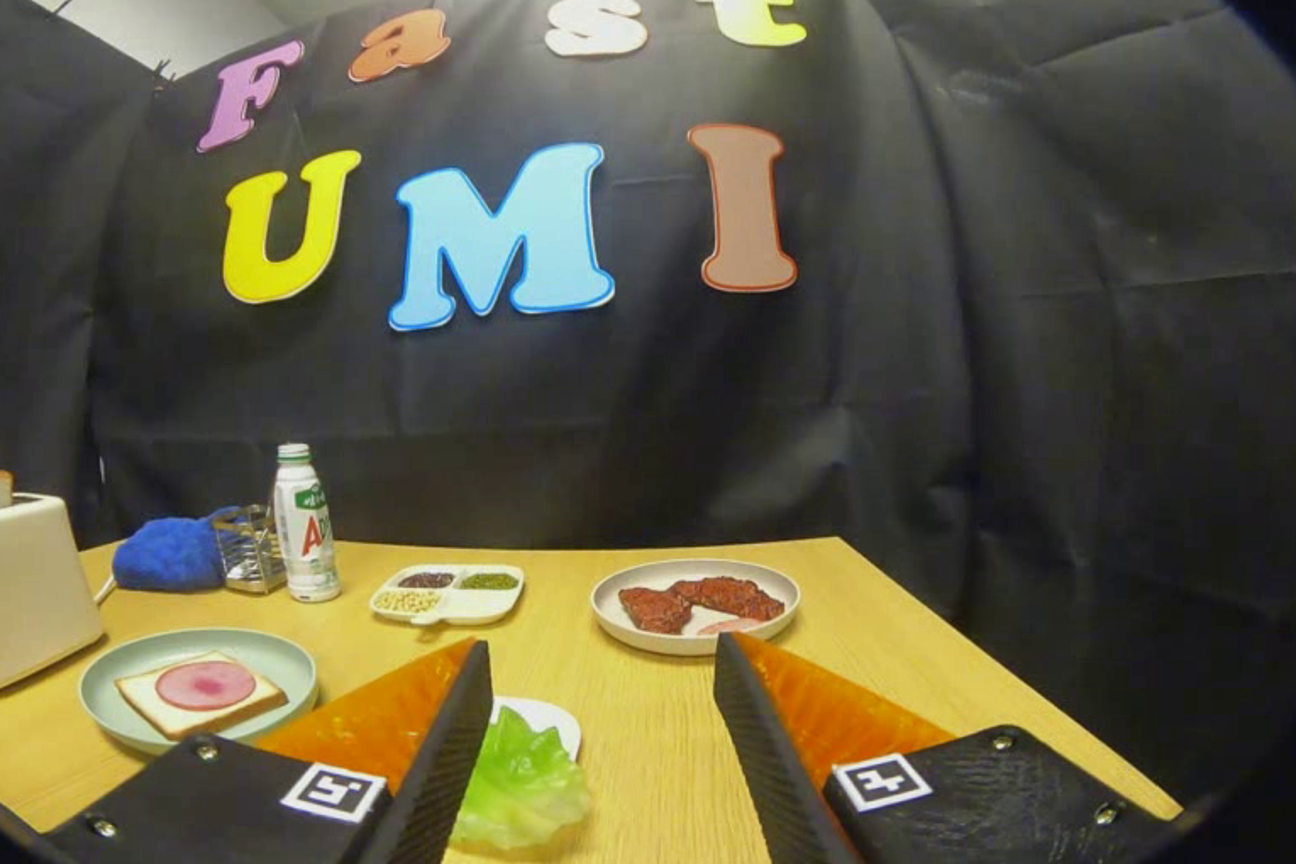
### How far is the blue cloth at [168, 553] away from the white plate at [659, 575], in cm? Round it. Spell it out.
Sixty-one centimetres.

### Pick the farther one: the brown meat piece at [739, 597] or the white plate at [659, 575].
The white plate.

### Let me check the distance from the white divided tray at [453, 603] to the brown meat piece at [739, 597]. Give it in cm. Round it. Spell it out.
Thirty centimetres.

